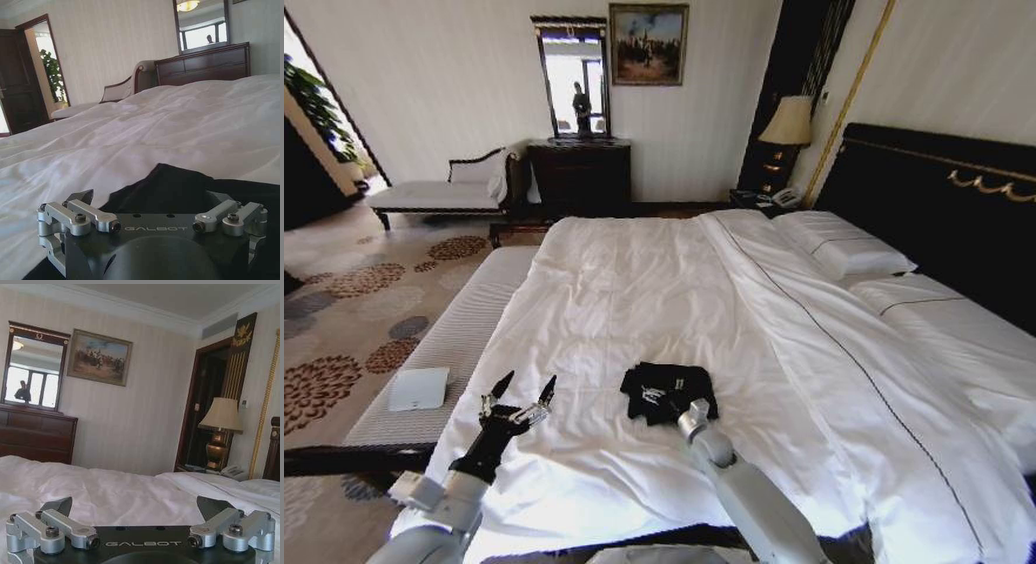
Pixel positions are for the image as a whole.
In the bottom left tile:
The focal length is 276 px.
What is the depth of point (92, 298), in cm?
348.3
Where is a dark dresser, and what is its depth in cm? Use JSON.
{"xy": [20, 432], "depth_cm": 302.4}
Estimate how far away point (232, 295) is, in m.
2.996
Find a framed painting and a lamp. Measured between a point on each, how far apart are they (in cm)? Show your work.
Framed painting: at (99, 356), depth ≈ 359.5 cm
Lamp: at (220, 431), depth ≈ 273.5 cm
Difference across the image ≈ 161.3 cm
Depth difference = 359.5 − 273.5 = 86.0 cm
Total distance = √(difference across the image² + depth difference²) = √(161.3² + 86.0²) = 182.8 cm
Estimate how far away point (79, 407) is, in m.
3.622
